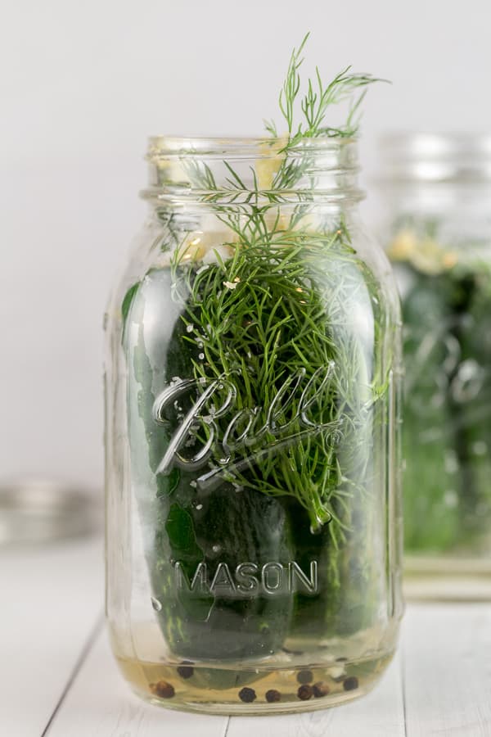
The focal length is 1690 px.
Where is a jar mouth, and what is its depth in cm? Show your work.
Position in the image: (253, 169)
Opposite edges: (150, 168), (358, 169)
Span in the image = √((358 − 150)² + (169 − 168)²) = 208 px
Physical span ≈ 6.5 cm
Distance = focal length × physical span ÷ span in the image = 1690 × 6.5 ÷ 208 = 52.8 cm
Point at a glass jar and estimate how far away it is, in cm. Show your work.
Position in the image: (253, 432)
Opposite edges: (253, 142), (253, 711)
Span in the image = 711 − 142 = 569 px
Physical span ≈ 17.7 cm
Distance = focal length × physical span ÷ span in the image = 1690 × 17.7 ÷ 569 = 52.6 cm
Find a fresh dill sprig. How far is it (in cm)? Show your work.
Position in the image: (286, 308)
Opposite edges: (294, 50), (314, 525)
Span in the image = √((314 − 294)² + (525 − 50)²) = 475 px
Physical span ≈ 14.6 cm
Distance = focal length × physical span ÷ span in the image = 1690 × 14.6 ÷ 475 = 51.9 cm
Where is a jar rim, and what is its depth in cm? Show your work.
Position in the image: (240, 146)
Opposite edges: (147, 147), (357, 142)
Span in the image = √((357 − 147)² + (147 − 142)²) = 210 px
Physical span ≈ 6.5 cm
Distance = focal length × physical span ÷ span in the image = 1690 × 6.5 ÷ 210 = 52.3 cm
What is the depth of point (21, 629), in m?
0.652
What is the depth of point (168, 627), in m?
0.530
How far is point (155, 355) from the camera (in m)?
0.527
